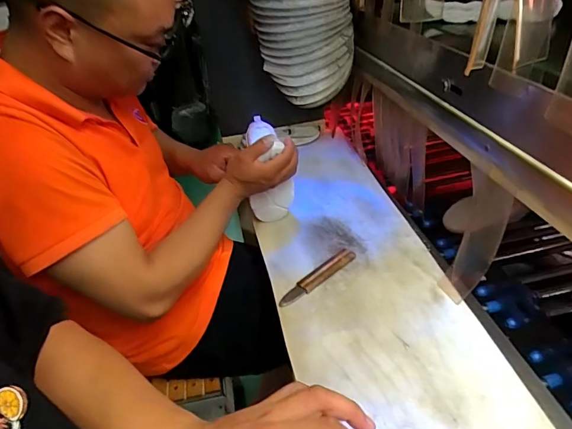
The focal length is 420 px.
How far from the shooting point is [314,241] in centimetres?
82.5

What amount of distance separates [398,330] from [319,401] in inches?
12.44

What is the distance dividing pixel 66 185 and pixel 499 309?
667 millimetres

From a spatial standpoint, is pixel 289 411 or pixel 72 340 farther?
pixel 72 340

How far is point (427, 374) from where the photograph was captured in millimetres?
548

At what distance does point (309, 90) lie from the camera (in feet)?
3.34

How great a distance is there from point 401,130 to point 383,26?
0.23 m

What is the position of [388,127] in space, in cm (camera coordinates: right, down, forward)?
(24.0, -20.4, 99.5)

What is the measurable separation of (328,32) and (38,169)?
26.01 inches

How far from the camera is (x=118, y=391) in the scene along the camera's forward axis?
1.172 ft

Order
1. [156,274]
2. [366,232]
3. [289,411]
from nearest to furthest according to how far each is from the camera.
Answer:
[289,411] → [156,274] → [366,232]

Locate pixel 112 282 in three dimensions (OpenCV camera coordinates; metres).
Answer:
(-0.244, 0.096, 0.595)

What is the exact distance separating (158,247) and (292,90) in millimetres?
562

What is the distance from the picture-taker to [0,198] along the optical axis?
52.6 cm

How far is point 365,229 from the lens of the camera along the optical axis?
2.719 ft

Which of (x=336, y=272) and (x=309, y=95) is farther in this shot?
(x=309, y=95)

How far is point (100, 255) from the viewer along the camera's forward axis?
0.57 meters

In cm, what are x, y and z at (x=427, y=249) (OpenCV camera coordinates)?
(25.4, 6.3, 76.3)

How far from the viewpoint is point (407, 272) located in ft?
2.31

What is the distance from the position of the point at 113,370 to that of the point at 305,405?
182 mm

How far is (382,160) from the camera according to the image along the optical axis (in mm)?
1063

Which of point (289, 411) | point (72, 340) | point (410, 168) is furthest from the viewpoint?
point (410, 168)

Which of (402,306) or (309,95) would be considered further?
(309,95)
